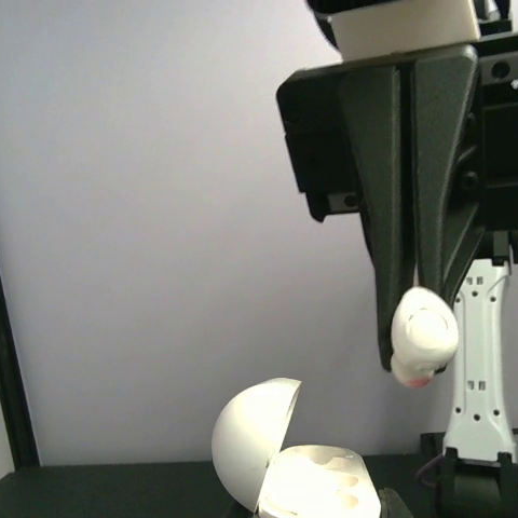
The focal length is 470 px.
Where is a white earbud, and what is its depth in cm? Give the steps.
Position in the image: (424, 326)
Opposite edges: (424, 288), (424, 384)
Apparent size = 384 − 288 = 96 px
Real size ≈ 2.4 cm
Depth = focal length × real size ÷ apparent size = 470 × 2.4 ÷ 96 = 11.8 cm
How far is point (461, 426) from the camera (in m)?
0.43
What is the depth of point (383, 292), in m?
0.13
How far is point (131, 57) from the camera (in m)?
0.74
